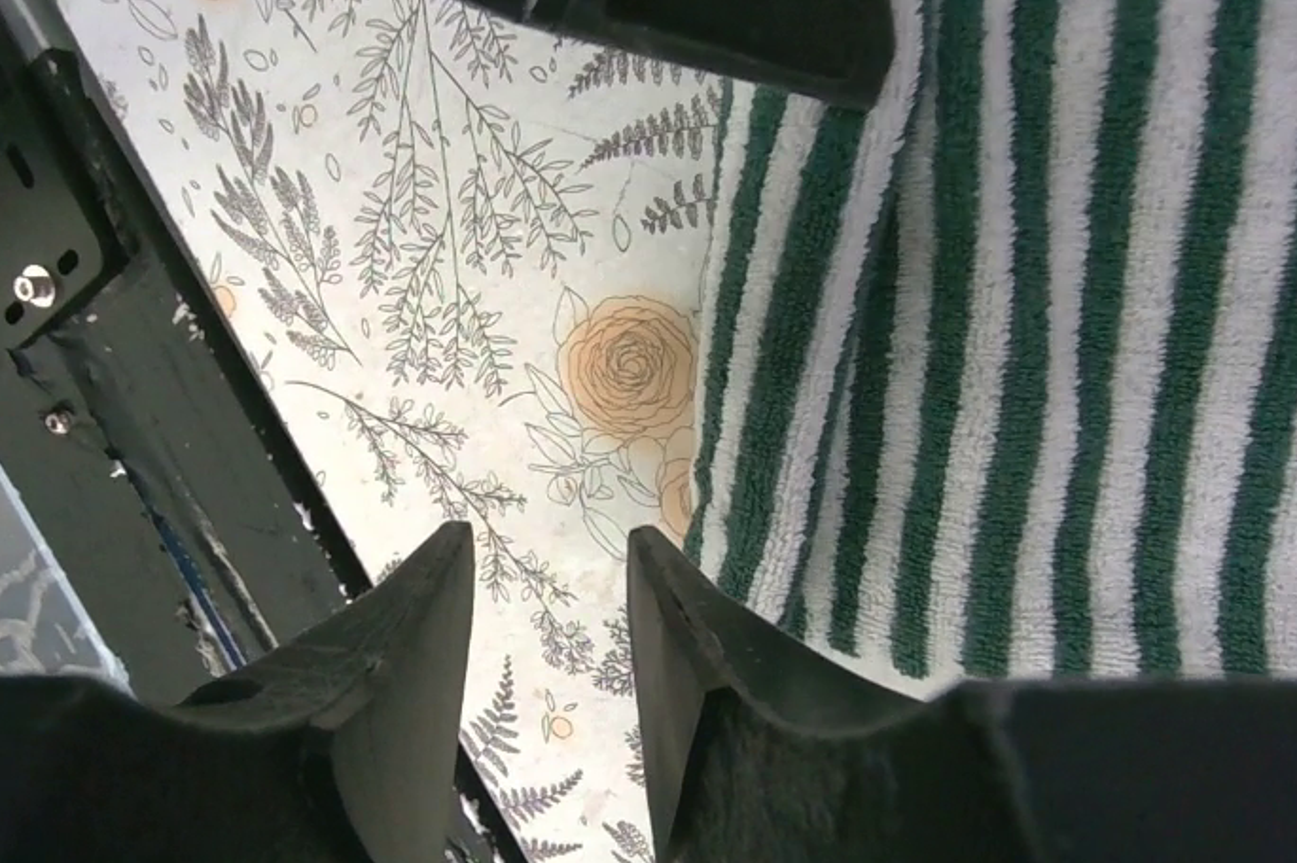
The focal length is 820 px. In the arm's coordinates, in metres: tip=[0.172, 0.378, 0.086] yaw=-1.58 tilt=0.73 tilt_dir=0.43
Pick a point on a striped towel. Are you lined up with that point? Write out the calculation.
Striped towel: at (1021, 398)
Spot straight below the gripper: (660, 438)
Gap right in the picture ≈ 0.083 m
Gap up in the picture ≈ 0.020 m
Picture right, in the arm's axes = (cos(yaw), sin(yaw)) = (cos(-1.58), sin(-1.58)) = (-0.009, -1.000)
Picture up, in the arm's axes = (-sin(yaw), cos(yaw)) = (1.000, -0.009)
Move = gap right × picture right + gap up × picture up = 0.083 × (-0.009, -1.000) + 0.020 × (1.000, -0.009) = (0.019, -0.083) m
Goal = tip + move = (0.172, 0.378) + (0.019, -0.083) = (0.191, 0.295) m
Length of the move = √(0.019² + (-0.083)²) = 0.085 m
Lined up (within 0.02 m)? 0.085 ≥ 0.02, so no
